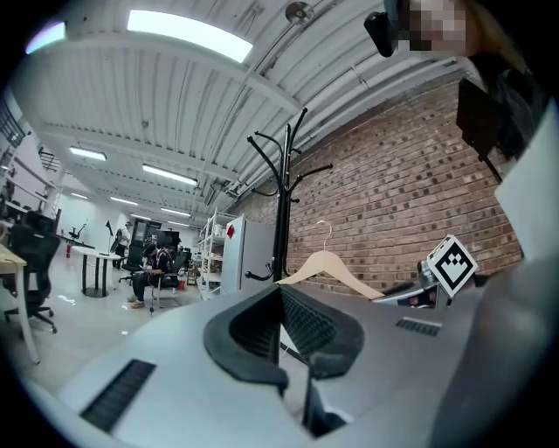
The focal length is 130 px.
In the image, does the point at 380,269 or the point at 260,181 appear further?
the point at 260,181

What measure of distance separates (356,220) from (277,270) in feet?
2.893

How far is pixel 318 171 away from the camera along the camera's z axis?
0.531 metres

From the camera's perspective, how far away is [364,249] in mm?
920

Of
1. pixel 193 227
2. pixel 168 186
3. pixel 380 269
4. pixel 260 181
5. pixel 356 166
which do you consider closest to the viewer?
pixel 380 269

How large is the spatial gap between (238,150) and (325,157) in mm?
1665

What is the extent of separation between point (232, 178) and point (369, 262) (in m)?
2.963

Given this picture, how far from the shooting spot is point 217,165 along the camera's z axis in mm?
2642

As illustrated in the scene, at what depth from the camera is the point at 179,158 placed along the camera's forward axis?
83.52 inches

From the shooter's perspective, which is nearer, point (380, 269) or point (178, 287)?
point (380, 269)

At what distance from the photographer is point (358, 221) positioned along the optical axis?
101.0cm

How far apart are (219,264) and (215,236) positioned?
5.030 feet

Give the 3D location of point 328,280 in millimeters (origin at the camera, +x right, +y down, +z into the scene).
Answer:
(444, 517, 1098)

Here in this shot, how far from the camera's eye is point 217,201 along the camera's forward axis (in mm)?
3801

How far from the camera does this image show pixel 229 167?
9.102 feet

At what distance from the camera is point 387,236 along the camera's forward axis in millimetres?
805

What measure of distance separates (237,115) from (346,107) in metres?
1.455

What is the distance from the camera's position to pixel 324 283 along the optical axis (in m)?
1.125

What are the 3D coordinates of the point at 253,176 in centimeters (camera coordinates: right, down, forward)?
(-49.0, -88.9, 238.7)

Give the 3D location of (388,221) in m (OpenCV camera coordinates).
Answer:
(0.806, -0.011, 0.818)

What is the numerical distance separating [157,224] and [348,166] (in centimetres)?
568.3

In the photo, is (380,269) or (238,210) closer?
(380,269)

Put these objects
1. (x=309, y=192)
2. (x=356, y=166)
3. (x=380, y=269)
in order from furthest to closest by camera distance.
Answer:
(x=309, y=192)
(x=356, y=166)
(x=380, y=269)
